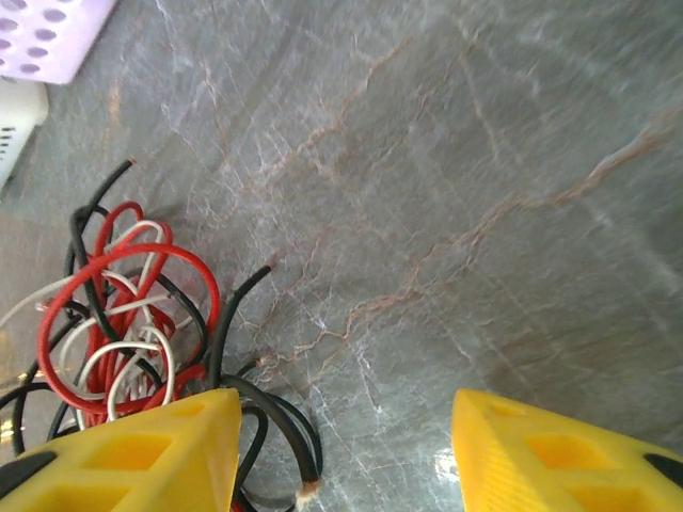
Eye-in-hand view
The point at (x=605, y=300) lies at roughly 0.08 m from the camera.
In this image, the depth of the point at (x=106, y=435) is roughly 0.07 m.
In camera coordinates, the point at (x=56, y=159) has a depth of 0.27 m.
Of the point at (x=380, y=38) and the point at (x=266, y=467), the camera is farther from the point at (x=266, y=467).
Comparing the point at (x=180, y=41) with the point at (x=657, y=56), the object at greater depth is the point at (x=180, y=41).
